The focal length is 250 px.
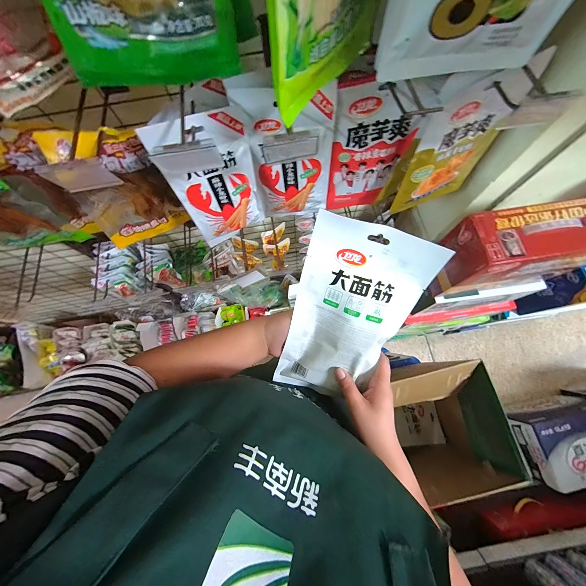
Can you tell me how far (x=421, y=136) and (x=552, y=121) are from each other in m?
0.233

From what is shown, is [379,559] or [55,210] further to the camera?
[55,210]

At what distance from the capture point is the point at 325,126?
1.195 ft

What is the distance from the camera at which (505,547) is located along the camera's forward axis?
812 millimetres

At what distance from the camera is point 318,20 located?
0.217m

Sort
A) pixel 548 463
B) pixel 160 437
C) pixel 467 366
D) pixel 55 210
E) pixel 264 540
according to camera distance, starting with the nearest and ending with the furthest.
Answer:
pixel 264 540 → pixel 160 437 → pixel 55 210 → pixel 467 366 → pixel 548 463

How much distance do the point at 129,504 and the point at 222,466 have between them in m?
0.057

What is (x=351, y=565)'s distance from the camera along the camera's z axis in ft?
0.565

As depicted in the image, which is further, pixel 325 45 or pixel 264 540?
pixel 325 45

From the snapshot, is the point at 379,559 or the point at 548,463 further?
the point at 548,463

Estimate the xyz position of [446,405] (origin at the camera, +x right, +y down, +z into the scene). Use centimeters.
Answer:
(47.5, 34.8, 77.5)

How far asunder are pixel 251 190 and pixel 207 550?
432mm

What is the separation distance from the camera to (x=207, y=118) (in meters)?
0.311

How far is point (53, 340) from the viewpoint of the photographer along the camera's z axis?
3.346 ft

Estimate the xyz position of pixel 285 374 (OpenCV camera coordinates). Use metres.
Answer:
(-0.012, 0.124, 0.380)

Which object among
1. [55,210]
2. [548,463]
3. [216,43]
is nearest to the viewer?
[216,43]

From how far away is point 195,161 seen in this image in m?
0.279

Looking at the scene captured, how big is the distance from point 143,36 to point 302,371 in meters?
0.386

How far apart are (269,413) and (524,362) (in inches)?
63.62

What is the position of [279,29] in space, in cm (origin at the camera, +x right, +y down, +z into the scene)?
(-1.0, -20.6, 19.5)

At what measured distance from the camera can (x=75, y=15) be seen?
0.626 feet

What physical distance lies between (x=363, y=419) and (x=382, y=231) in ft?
0.758

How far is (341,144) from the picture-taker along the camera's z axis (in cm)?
40.3
